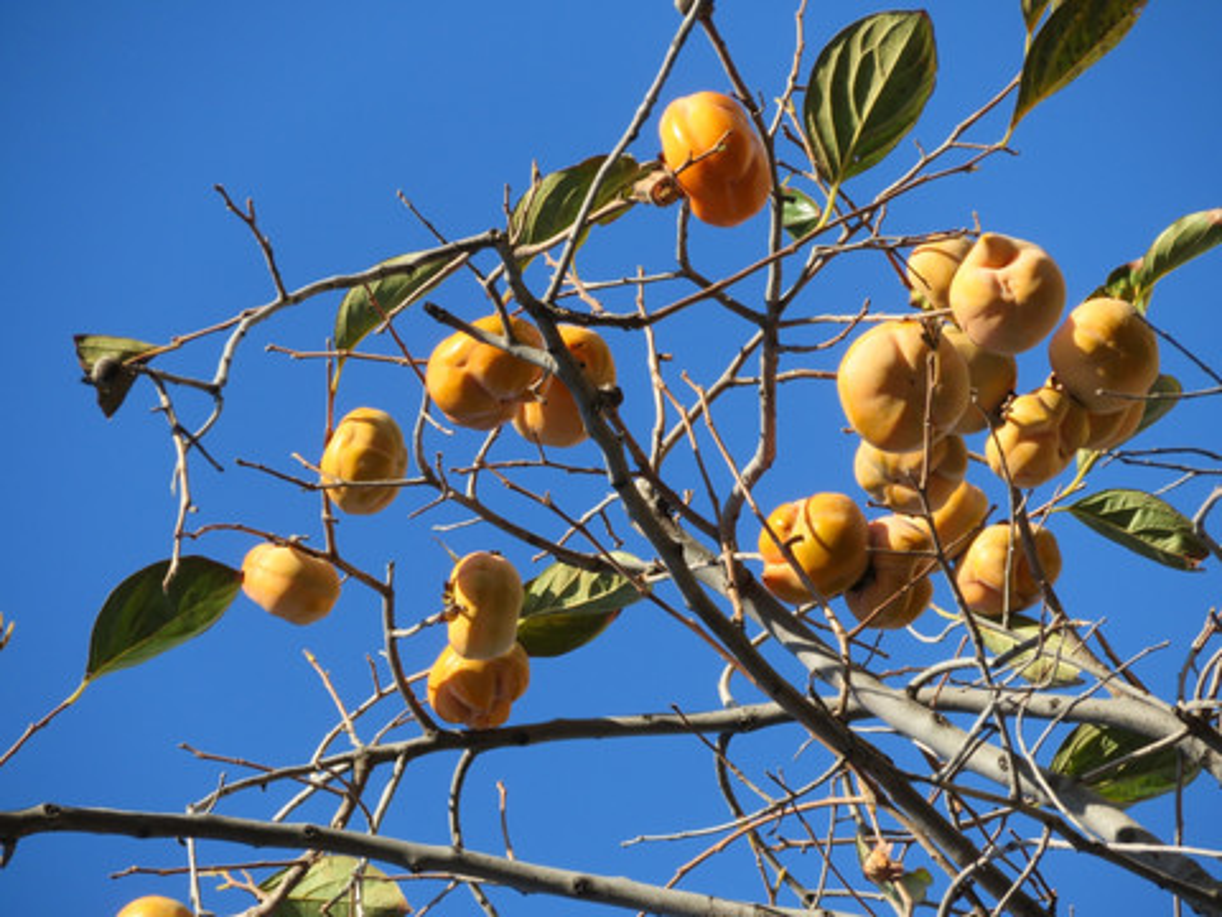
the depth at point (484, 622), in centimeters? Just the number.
107.6
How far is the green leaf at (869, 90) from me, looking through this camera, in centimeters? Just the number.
102.5
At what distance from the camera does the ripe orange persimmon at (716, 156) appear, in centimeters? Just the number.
102.5
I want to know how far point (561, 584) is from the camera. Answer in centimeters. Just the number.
115.7
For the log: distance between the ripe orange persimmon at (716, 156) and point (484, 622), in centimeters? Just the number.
27.4
